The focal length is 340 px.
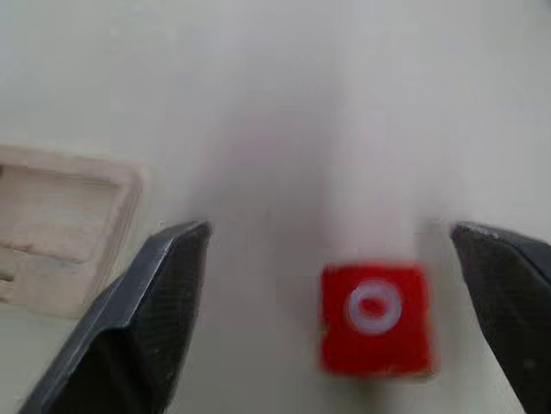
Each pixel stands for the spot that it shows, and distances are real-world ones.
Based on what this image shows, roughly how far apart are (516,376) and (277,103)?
10.9 centimetres

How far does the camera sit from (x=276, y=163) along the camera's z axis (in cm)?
12.3

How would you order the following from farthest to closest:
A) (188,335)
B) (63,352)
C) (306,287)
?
(306,287) → (188,335) → (63,352)

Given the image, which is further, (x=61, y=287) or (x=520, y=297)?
(x=61, y=287)

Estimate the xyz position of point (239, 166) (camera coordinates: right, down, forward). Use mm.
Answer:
(-11, -14, 124)

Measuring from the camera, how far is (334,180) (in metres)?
0.118

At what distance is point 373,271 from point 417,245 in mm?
20

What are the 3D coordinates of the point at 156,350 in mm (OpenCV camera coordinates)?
(-22, 28, 65)

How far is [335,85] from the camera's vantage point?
0.433 ft

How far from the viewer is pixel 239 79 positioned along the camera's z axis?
138 millimetres

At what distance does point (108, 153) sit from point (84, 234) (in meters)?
0.032

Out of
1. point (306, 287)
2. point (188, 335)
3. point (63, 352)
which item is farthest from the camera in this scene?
point (306, 287)

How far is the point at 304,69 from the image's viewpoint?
136 mm

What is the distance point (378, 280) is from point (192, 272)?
5.1cm

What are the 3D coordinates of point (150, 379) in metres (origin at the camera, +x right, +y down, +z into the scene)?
(-0.023, 0.032, 0.063)

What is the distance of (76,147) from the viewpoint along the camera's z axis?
0.130 m

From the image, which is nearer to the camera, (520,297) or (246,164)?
(520,297)

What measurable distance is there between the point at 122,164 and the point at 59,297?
5.0cm

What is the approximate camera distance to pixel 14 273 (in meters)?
0.115

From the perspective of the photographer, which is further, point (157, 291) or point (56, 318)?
point (56, 318)

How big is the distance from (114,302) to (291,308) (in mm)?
55

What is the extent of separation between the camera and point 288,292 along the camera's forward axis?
10.5cm

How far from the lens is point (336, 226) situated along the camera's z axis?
0.368ft
